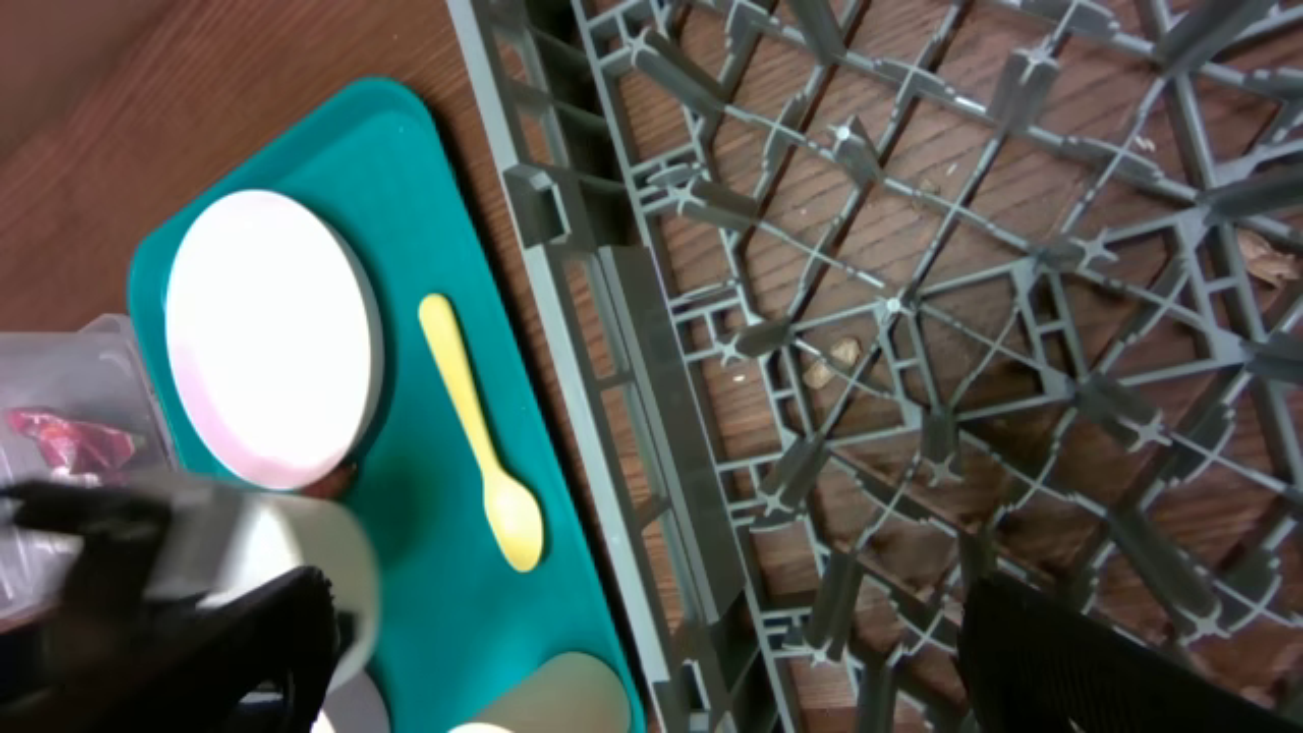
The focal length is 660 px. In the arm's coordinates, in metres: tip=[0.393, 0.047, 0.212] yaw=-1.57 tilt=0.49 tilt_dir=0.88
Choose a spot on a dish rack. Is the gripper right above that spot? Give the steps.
Dish rack: pixel (695, 499)
Where the gripper would land: (830, 388)
Error right in the image ≈ -0.048 m
Error up in the image ≈ -0.044 m
Image right, in the arm's axes = (cos(yaw), sin(yaw)) = (cos(-1.57), sin(-1.57)) = (0.001, -1.000)
Image up, in the arm's axes = (-sin(yaw), cos(yaw)) = (1.000, 0.001)
Move = error right × image right + error up × image up = -0.048 × (0.001, -1.000) + (-0.044) × (1.000, 0.001) = (-0.044, 0.048) m
Goal = tip + move = (0.393, 0.047) + (-0.044, 0.048) = (0.349, 0.095) m
Length of the move = √((-0.044)² + 0.048²) = 0.065 m
Lined up (within 0.02 m)? 0.065 ≥ 0.02, so no
